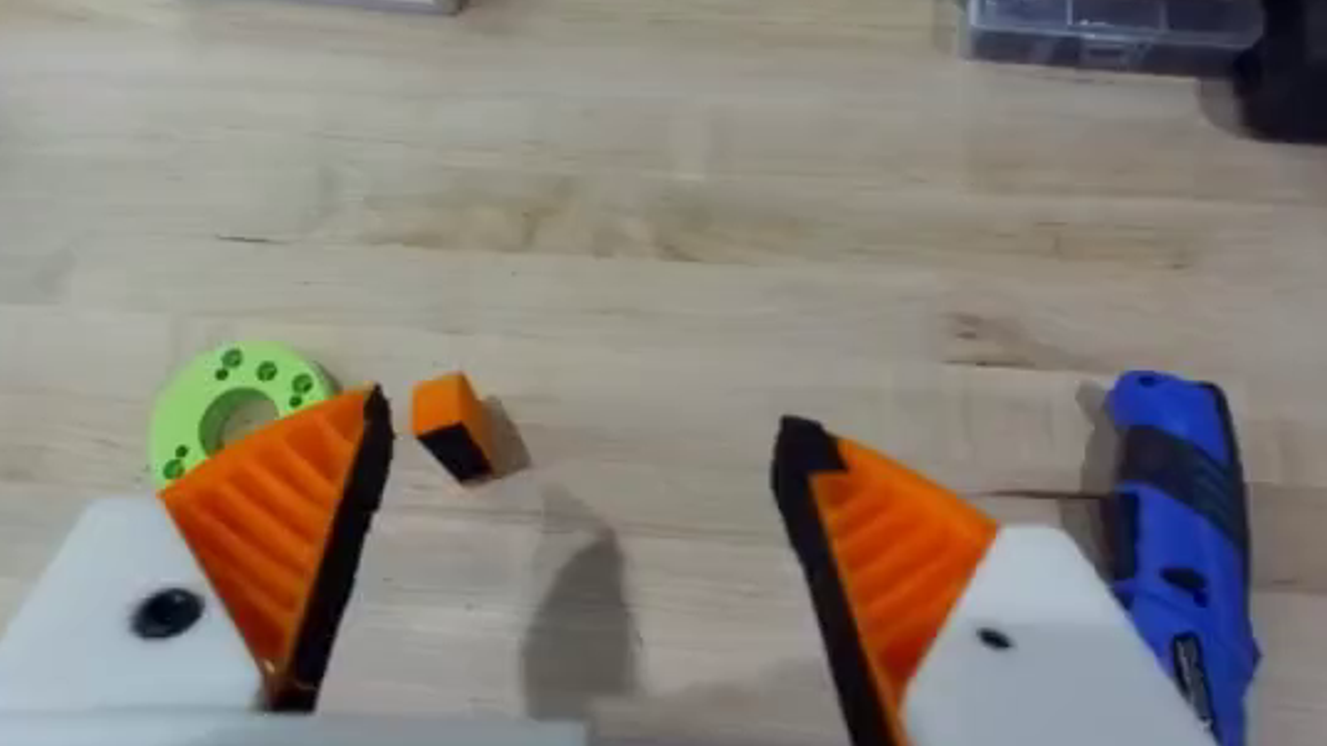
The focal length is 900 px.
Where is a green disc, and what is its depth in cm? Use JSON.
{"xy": [250, 381], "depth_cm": 42.3}
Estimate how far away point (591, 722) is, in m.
0.378
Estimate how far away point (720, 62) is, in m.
0.483
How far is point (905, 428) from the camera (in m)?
0.408
